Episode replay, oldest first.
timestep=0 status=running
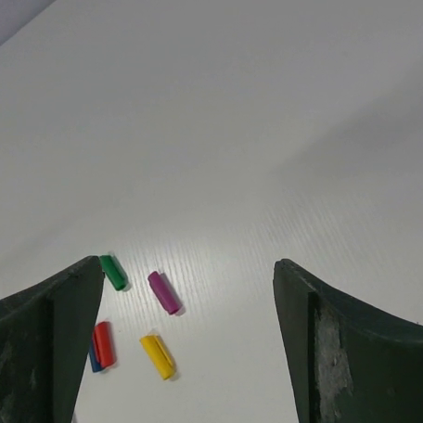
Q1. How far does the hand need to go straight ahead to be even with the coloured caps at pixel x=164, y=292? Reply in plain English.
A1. 7.6 cm along the approach axis.

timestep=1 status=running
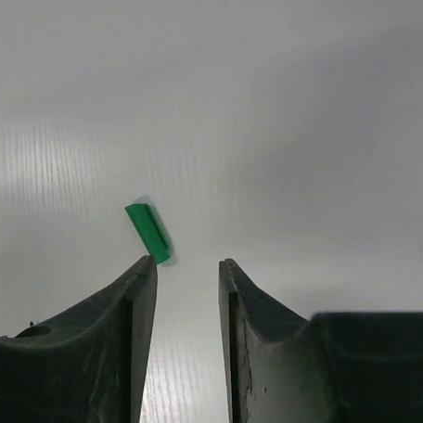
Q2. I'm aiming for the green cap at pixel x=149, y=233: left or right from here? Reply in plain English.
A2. I'm going with left.

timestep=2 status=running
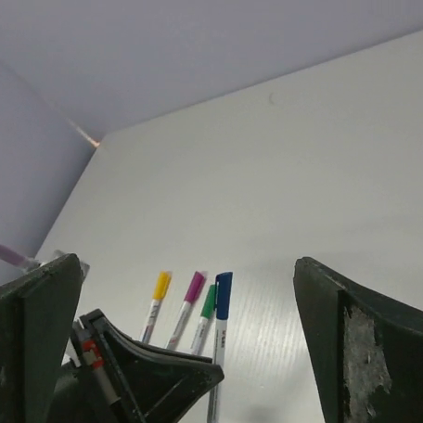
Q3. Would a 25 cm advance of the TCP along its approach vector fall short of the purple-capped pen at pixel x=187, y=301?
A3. no

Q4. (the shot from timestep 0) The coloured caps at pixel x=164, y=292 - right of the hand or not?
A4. no

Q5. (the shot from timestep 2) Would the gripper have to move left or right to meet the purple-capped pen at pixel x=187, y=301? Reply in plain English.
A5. Hmm, left.

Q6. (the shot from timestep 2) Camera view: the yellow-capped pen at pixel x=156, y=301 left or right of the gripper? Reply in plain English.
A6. Left, that's it.

